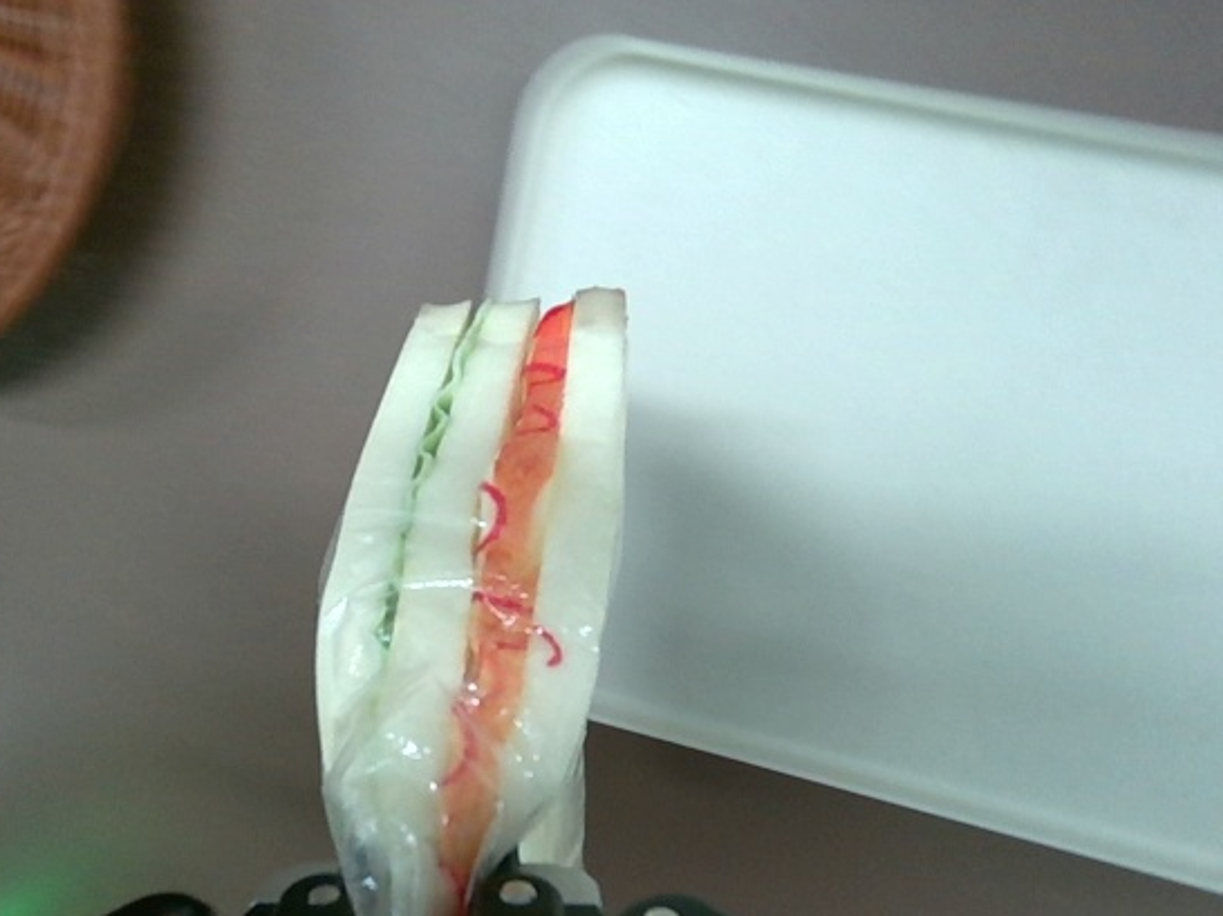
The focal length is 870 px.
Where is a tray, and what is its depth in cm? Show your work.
Position in the image: (921, 581)
Endpoints: (823, 779), (938, 92)
Apparent size = √((938 − 823)² + (779 − 92)²) = 697 px
Real size ≈ 27.2 cm
Depth = focal length × real size ÷ apparent size = 870 × 27.2 ÷ 697 = 34.0 cm
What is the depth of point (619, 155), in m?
0.323
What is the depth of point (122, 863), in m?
0.485
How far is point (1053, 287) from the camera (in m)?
0.306
